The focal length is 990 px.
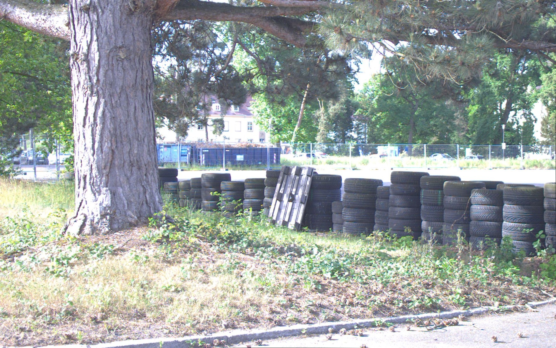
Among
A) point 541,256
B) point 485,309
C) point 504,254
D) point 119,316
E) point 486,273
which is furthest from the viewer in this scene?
point 541,256

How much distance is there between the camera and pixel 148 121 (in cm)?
1102

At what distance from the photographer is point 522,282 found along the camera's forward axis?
10.3 meters

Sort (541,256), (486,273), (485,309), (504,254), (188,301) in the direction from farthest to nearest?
(541,256), (504,254), (486,273), (485,309), (188,301)

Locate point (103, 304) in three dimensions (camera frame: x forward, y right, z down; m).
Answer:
(7.96, -1.38, 1.07)

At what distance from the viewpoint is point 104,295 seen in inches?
320

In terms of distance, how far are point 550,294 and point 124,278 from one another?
4306 millimetres

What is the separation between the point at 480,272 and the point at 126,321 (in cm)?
412

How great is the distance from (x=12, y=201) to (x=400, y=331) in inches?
558

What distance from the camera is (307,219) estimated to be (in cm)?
1780

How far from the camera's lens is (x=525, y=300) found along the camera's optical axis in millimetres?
9566

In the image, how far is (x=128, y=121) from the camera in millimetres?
10915

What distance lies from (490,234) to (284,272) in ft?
17.2

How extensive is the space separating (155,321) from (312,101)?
1072 cm

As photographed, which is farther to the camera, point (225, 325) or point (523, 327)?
point (523, 327)

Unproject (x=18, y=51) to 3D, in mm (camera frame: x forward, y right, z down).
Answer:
(24832, -6462, -2951)

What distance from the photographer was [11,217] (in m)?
17.5

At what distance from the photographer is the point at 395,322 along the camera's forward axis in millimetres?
8372

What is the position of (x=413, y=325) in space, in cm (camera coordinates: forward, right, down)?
(839, 116, 130)

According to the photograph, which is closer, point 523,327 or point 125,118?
point 523,327

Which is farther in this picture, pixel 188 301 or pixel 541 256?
pixel 541 256

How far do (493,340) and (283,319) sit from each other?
1.71m

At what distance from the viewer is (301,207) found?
59.1 ft
